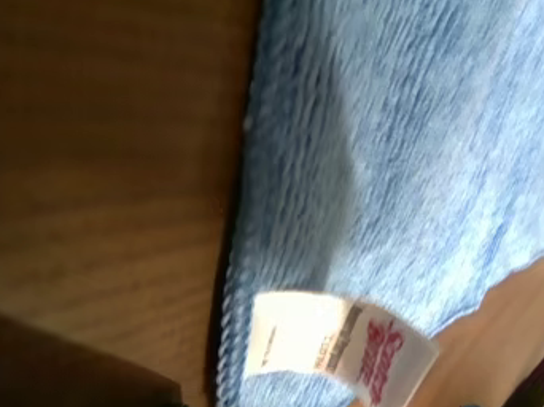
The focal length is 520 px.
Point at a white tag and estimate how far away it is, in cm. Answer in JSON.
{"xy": [334, 336], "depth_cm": 10.1}
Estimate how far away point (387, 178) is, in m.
0.113
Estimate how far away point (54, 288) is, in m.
0.065
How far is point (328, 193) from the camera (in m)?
0.098
